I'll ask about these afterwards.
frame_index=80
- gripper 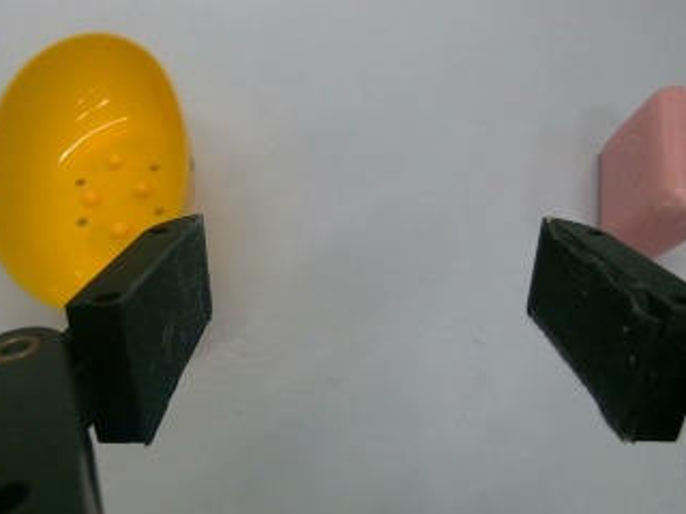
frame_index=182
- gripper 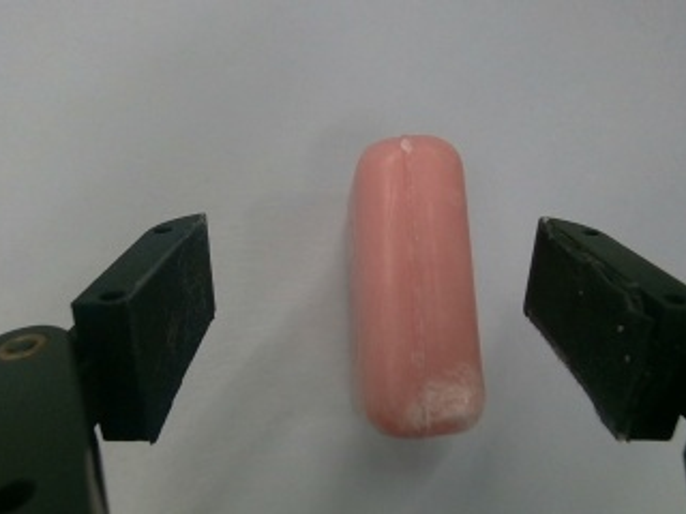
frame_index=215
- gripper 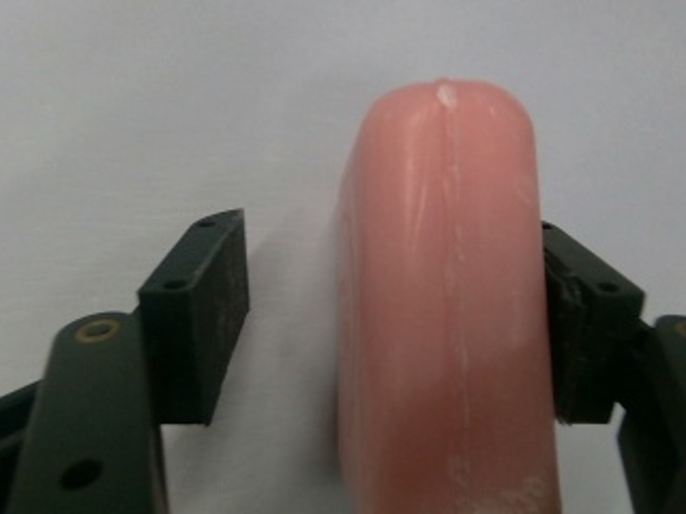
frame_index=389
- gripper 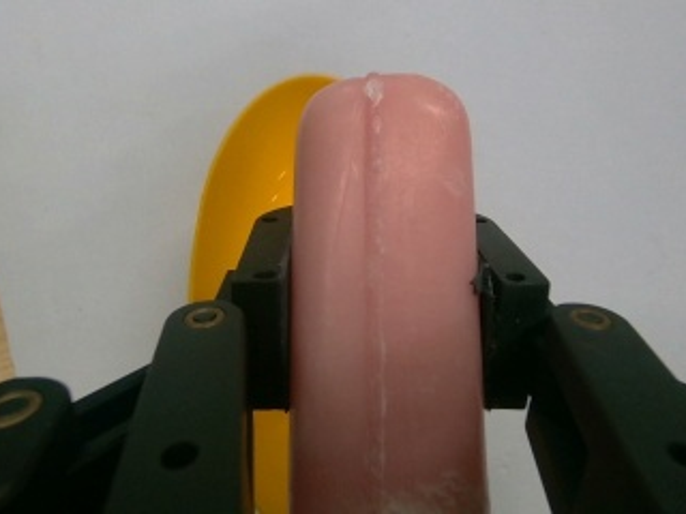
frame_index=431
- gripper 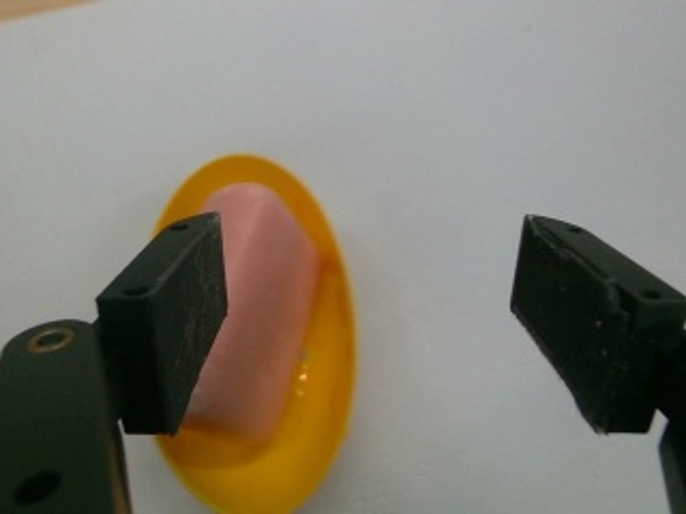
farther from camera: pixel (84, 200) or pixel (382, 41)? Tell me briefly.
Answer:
Pixel (382, 41) is the farther one.
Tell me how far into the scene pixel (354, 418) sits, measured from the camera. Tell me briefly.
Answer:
It's 19.5 centimeters away.
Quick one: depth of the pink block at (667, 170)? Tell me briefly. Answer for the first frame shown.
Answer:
I'd say 20.6 centimeters.
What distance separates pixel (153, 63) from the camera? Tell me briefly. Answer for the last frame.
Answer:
Around 27.4 centimeters.
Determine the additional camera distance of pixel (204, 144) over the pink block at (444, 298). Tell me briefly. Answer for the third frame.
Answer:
5.5 centimeters farther.
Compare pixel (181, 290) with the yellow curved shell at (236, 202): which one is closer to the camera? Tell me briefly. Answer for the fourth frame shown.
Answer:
The yellow curved shell at (236, 202) is closer to the camera.
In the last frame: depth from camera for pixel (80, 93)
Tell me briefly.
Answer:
Close to 26.0 centimeters.
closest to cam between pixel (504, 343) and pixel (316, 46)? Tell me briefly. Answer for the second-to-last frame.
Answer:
Pixel (504, 343) is nearer.
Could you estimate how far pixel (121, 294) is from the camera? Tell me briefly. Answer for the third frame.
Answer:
That's 11.6 centimeters.
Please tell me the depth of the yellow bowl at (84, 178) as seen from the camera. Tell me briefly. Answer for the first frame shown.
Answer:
About 20.3 centimeters.
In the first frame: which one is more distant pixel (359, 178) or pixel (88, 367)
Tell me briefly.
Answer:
Pixel (359, 178) is more distant.
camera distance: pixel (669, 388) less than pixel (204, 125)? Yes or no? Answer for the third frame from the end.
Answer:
Yes.
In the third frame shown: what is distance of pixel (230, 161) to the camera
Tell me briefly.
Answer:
Approximately 12.5 centimeters.
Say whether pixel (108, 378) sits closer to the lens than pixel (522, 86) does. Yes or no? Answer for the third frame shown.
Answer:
Yes.
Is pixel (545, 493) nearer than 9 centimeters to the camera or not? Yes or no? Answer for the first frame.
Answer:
No.
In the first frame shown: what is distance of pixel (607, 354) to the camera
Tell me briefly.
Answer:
8.2 centimeters.
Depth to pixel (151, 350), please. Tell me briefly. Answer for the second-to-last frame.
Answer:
Depth: 17.0 centimeters.
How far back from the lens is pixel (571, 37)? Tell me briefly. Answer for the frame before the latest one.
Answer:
It's 21.8 centimeters away.
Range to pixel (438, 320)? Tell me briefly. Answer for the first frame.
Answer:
21.6 centimeters, roughly.
